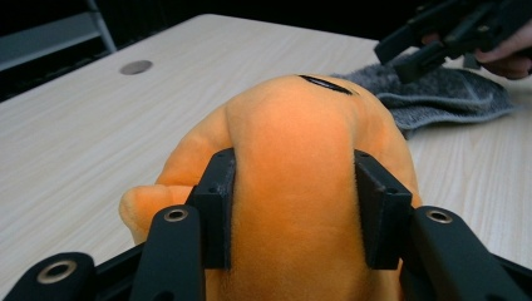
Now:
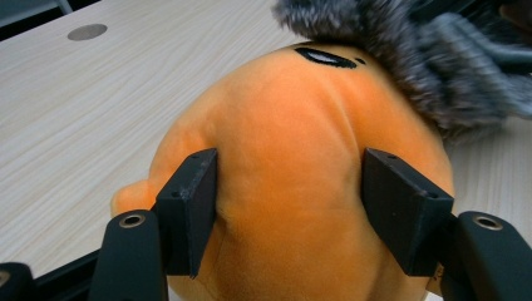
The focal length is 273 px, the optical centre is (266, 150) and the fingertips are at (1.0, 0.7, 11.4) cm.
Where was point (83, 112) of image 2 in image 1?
[135, 136]
